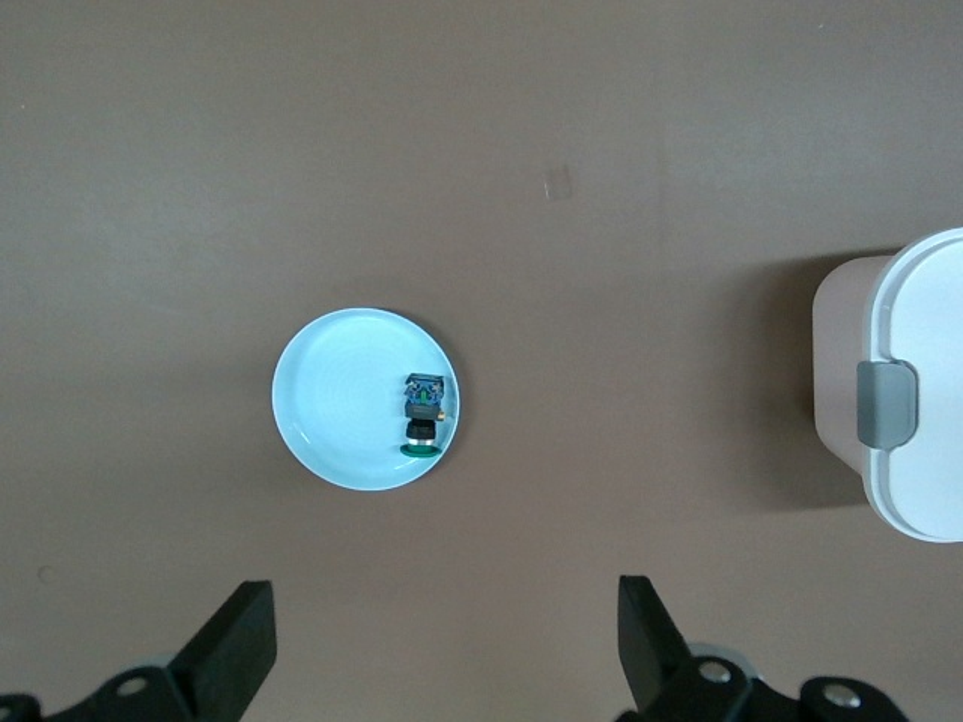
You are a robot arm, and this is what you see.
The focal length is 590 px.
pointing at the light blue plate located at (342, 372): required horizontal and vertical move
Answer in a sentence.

I'd say 13.3 cm to the left and 2.1 cm up.

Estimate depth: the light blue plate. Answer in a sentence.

The light blue plate sits about 57.6 cm away.

